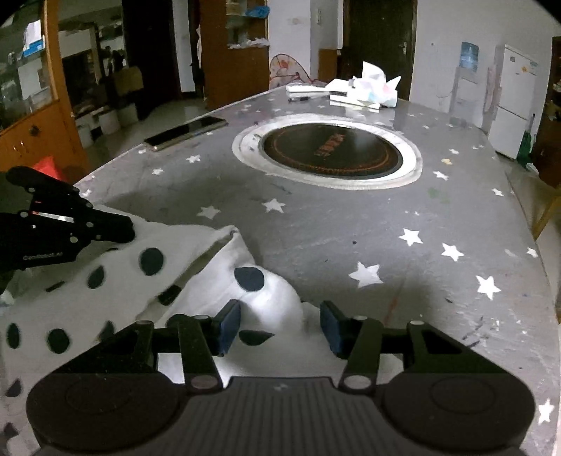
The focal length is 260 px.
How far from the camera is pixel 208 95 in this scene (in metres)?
2.627

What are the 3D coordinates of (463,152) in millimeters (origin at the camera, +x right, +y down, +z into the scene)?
(385, -190, 424)

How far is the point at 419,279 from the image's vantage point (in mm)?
197

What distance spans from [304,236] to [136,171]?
294 mm

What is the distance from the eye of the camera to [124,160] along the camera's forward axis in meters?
0.399

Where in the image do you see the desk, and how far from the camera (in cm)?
(351,232), 24.2 cm

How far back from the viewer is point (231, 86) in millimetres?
2594

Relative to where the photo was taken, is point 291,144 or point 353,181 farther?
point 291,144

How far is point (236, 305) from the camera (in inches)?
4.82

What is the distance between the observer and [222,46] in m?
2.201

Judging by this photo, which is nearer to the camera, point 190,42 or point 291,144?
point 291,144

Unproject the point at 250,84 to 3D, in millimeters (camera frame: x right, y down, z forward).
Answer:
(-359, -1943, 2773)

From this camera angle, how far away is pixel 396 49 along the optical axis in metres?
2.683

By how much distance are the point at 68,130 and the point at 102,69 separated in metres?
3.202

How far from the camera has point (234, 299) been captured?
0.129 meters

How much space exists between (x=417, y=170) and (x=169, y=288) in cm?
36.3

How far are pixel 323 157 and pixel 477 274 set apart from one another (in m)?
0.267

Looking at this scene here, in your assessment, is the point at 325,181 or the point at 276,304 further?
the point at 325,181
